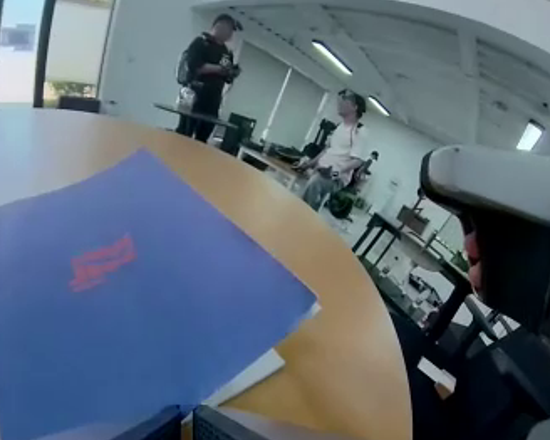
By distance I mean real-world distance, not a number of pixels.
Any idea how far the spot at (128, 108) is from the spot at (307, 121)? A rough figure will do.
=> 4.3m.
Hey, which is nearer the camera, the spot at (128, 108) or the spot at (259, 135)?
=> The spot at (128, 108).
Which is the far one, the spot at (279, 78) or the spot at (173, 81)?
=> The spot at (279, 78).
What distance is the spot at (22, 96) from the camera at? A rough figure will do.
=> 2.4m.
